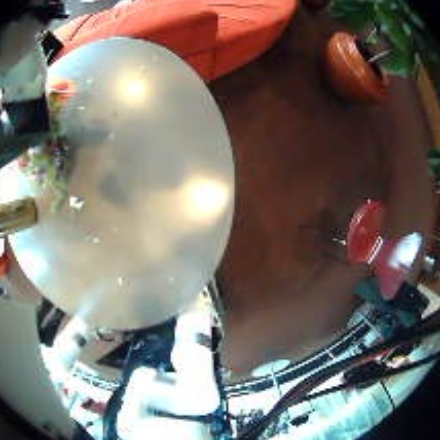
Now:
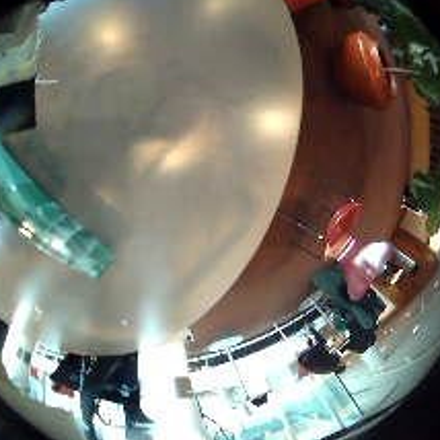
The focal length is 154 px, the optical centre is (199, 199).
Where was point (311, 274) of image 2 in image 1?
[352, 286]
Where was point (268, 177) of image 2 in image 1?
[222, 199]
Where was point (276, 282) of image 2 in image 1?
[317, 298]
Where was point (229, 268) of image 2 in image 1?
[216, 239]
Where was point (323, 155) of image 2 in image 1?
[338, 164]
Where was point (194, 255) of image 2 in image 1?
[199, 232]
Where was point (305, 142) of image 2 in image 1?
[316, 158]
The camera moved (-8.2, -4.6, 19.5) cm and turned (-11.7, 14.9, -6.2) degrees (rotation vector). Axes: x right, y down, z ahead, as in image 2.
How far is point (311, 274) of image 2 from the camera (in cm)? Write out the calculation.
In image 1: (352, 286)
Lens distortion: too large to triangulate
Depth by eye ≈ 165.1 cm
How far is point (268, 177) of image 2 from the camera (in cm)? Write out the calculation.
In image 1: (222, 199)
Lens distortion: small
With the camera's turn undone = (222, 199) rotated by (11.7, -14.9, 6.2) degrees = (183, 167)
Parallax in x = 183 - 268 = -85 px
Pixels from centre = 183 - 199 = -16 px
Depth = (focal length × move right - pixels from centre × move ahead) / parallax = (154 × (-8.2) - (-16) × 19.5) / (-85) = (-1262.8 - (-312)) / (-85) = -950.8 / (-85) = 11.2 cm
